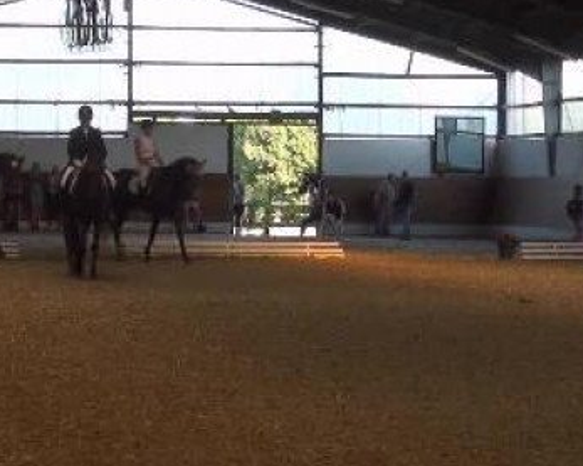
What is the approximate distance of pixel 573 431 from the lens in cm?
818

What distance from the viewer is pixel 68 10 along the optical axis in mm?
31983

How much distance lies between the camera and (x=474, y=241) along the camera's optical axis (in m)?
41.2

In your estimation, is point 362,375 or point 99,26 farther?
point 99,26

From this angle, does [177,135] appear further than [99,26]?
Yes

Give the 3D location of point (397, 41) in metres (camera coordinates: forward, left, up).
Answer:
(43.91, -2.96, 5.36)

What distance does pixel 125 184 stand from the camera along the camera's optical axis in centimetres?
2447

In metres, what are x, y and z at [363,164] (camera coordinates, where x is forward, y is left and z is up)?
(44.37, -2.04, 1.95)

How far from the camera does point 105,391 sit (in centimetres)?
956

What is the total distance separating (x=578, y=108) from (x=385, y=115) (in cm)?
583

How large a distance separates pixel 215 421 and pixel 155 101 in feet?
114

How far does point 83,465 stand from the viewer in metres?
7.05

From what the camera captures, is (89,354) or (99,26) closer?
(89,354)

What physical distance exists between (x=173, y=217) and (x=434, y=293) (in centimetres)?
689

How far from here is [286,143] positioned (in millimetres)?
58547

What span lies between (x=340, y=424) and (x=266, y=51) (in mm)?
35645

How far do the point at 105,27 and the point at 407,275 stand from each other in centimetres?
1070

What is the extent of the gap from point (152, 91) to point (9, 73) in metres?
3.88

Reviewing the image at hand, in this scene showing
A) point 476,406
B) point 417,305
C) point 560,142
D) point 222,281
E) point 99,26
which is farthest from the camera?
point 560,142

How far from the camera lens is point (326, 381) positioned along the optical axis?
1022cm

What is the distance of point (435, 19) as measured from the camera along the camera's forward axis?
4179 centimetres

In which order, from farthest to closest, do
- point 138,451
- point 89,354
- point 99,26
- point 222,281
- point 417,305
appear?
point 99,26
point 222,281
point 417,305
point 89,354
point 138,451

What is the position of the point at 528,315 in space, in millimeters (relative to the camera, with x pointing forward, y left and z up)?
(15600, -2348, -816)
